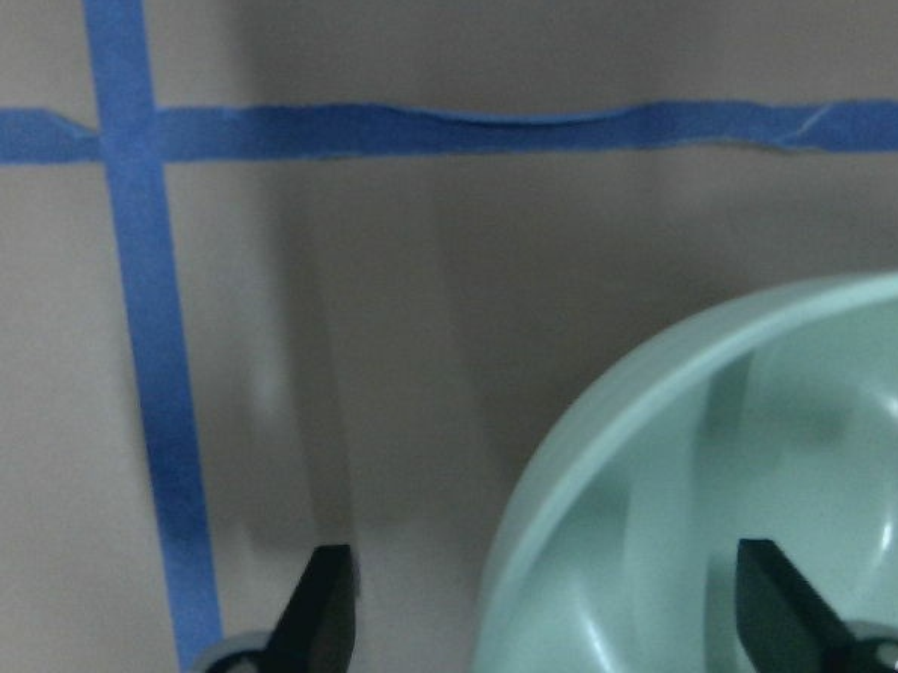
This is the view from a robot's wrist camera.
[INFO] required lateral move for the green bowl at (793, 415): right
